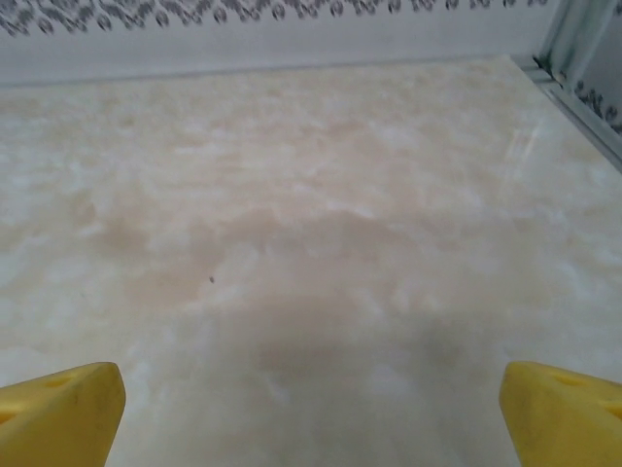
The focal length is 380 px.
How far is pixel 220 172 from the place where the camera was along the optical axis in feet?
0.92

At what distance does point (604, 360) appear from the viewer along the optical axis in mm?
174

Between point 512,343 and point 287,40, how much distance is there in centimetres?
36.9

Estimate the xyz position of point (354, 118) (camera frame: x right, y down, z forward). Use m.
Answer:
(0.036, -0.101, 0.324)

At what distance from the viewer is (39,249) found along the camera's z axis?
23.4 centimetres

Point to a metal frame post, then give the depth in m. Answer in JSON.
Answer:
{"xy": [573, 58], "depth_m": 0.409}

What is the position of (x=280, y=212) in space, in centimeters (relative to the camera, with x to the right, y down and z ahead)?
(-2.0, -1.6, 24.9)

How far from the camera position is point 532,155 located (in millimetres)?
280

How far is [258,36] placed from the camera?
0.41 m

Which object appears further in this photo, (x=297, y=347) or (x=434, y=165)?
(x=434, y=165)

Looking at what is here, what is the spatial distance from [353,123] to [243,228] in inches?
5.57

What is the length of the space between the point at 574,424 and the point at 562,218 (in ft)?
0.67

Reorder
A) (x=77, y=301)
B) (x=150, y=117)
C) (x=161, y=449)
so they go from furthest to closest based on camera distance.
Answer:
(x=150, y=117) → (x=77, y=301) → (x=161, y=449)

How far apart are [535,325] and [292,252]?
5.21 inches

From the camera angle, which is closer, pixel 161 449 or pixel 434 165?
pixel 161 449

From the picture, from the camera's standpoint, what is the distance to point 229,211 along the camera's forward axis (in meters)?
0.25

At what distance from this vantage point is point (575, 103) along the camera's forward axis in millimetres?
373

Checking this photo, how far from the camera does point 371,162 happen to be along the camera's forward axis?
0.922ft
